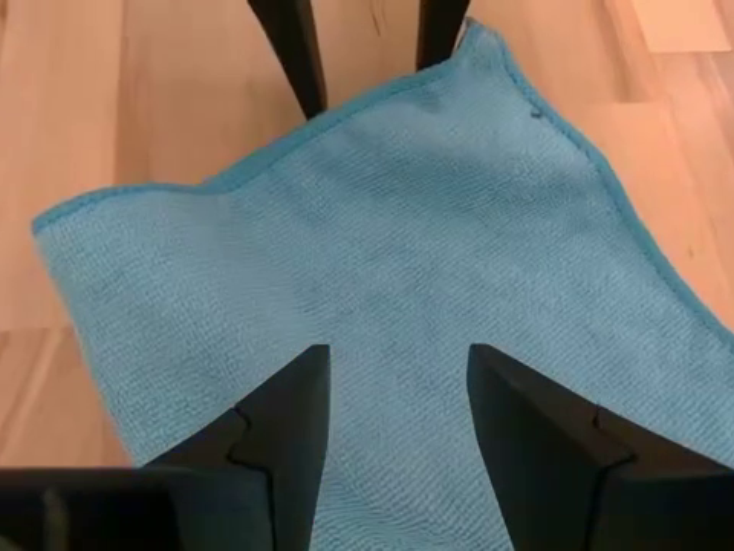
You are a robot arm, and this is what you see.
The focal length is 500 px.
How far does the camera sit from pixel (595, 303)? A rough figure will do. -> 188mm
Work out whether pixel (499, 25) or pixel (315, 472) is the more distant one. -> Pixel (499, 25)
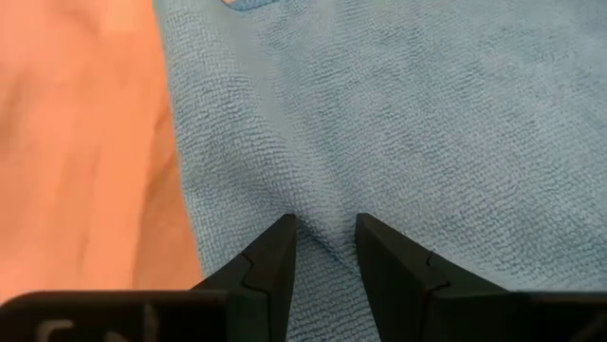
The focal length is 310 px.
How far does the camera sit from pixel (152, 289)? A rough figure will do. -> 120mm
Work out whether pixel (481, 199) or pixel (452, 49) is the more distant one. -> Pixel (452, 49)
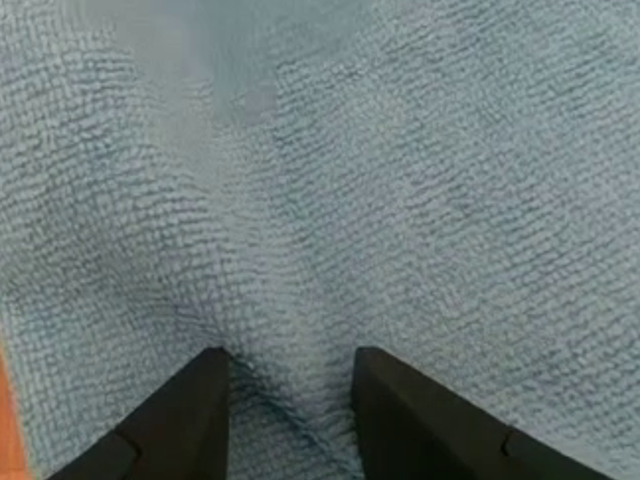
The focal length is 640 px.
How far does the camera sit from pixel (8, 58)? A rough figure will do. -> 113mm
Work out whether pixel (259, 245) or pixel (599, 50) is the more distant one. -> Pixel (599, 50)
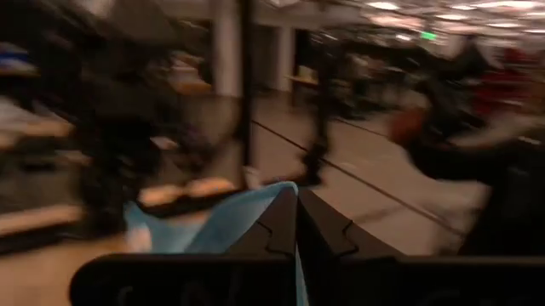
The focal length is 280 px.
How far does the camera sit from pixel (23, 248)? A rough figure will do. -> 562mm
Work out whether pixel (233, 186) or pixel (283, 93) is the more distant one. -> Pixel (283, 93)
